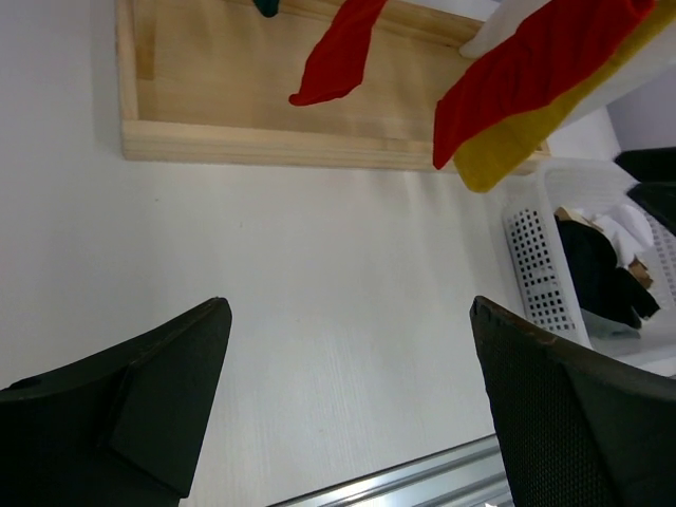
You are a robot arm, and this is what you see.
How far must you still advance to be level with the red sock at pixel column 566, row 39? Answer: The red sock at pixel column 566, row 39 is 19 cm ahead.
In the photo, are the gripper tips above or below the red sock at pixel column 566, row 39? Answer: In the photo, the gripper tips are below the red sock at pixel column 566, row 39.
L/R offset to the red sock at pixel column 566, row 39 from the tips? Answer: Something like 14 cm right.
